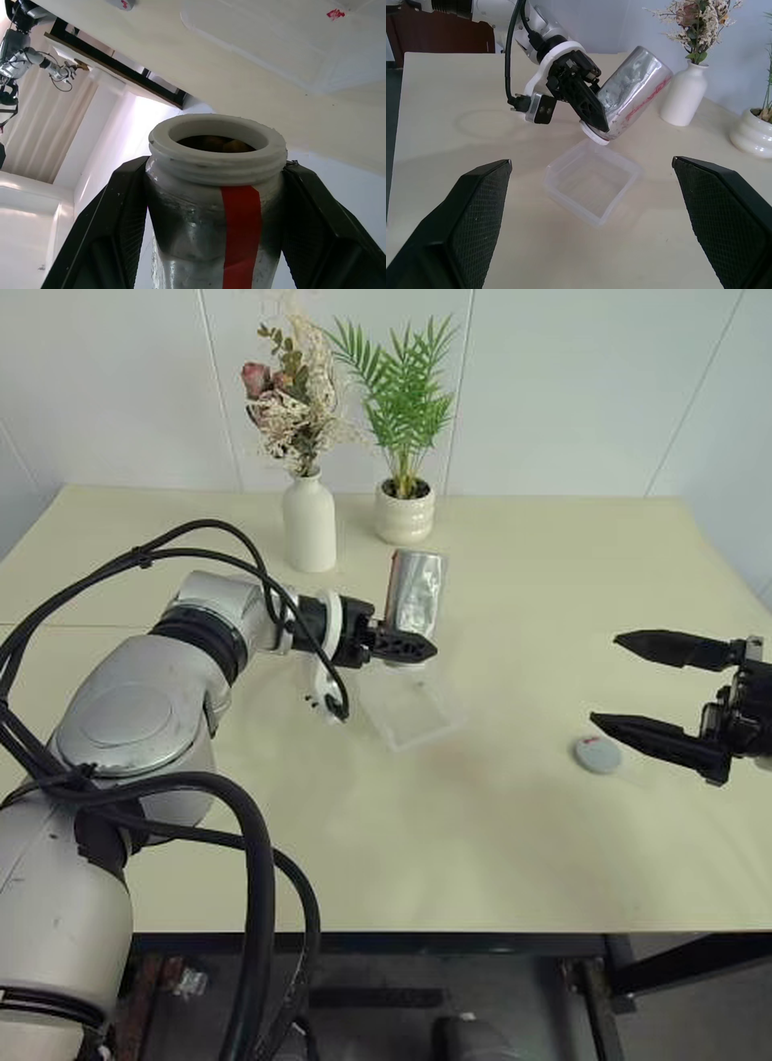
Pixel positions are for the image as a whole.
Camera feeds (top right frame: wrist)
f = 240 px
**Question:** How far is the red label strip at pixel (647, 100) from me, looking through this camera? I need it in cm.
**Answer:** 26.6 cm

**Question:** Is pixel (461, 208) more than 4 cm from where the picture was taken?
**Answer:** yes

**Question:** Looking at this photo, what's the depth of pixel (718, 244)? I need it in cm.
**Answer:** 7.1 cm

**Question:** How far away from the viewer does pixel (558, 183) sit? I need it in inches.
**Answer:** 13.7 in

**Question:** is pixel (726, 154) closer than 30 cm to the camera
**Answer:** no

